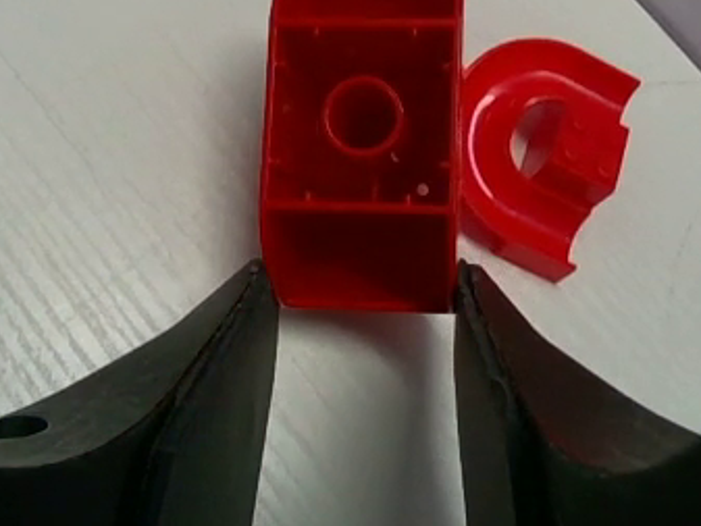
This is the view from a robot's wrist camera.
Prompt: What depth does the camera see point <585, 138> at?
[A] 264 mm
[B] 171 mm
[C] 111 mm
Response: B

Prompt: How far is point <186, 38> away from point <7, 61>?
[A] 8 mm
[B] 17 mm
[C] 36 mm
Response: C

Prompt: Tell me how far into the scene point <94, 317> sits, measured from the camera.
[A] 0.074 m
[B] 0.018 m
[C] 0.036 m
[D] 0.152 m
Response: D

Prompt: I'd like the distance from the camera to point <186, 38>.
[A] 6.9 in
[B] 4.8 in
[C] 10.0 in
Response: A

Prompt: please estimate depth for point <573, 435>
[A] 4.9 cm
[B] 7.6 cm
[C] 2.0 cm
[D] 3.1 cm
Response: B

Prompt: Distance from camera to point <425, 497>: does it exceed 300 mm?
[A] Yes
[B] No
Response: B

